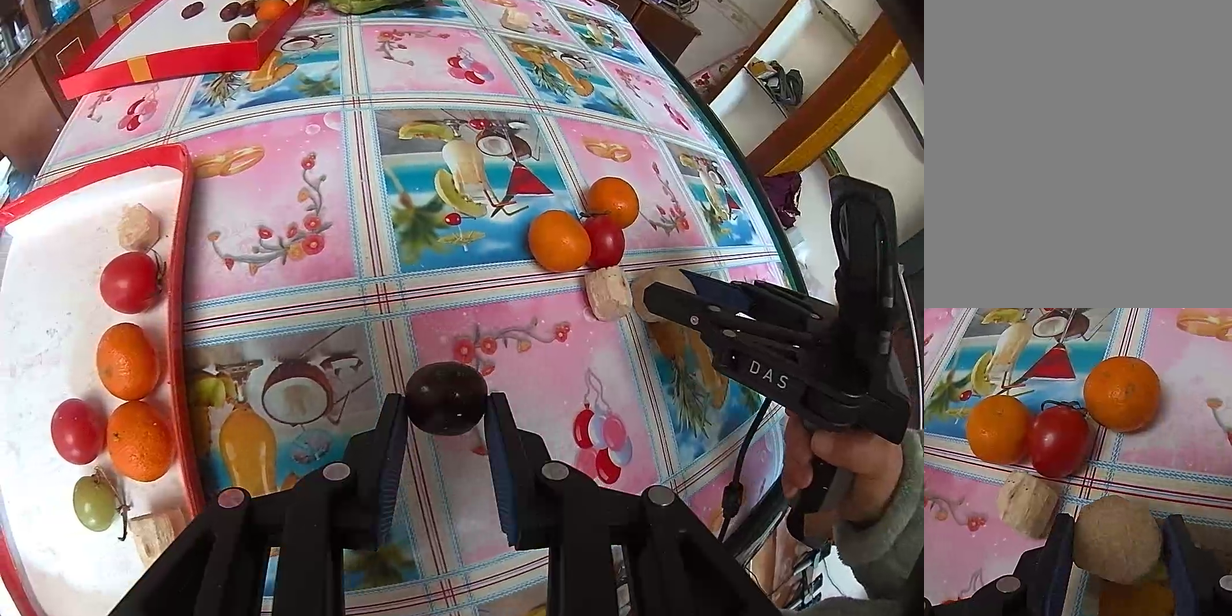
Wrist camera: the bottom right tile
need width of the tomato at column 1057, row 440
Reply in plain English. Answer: Roughly 28 mm.
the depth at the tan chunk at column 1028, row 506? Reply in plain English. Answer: 127 mm, roughly.
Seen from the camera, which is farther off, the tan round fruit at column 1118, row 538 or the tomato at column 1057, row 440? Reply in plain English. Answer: The tomato lies farther out.
